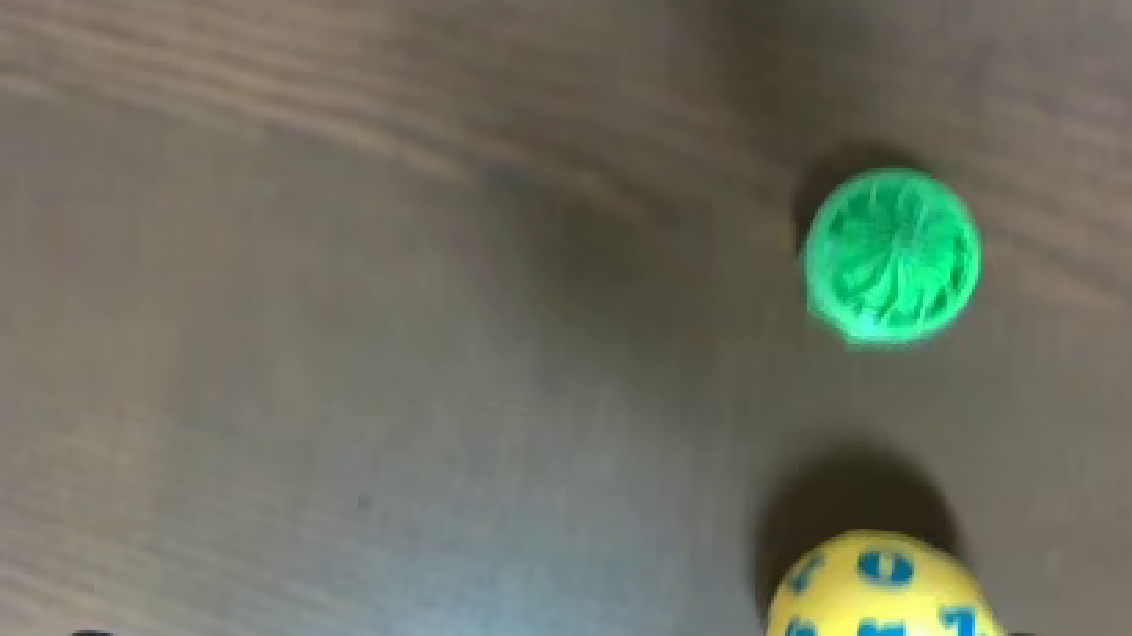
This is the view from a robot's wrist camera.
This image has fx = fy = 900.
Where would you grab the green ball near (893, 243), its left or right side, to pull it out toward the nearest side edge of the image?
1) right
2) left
1
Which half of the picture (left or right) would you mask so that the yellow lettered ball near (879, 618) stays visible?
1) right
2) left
2
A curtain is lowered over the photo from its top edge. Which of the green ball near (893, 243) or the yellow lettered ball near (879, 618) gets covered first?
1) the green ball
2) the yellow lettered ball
1
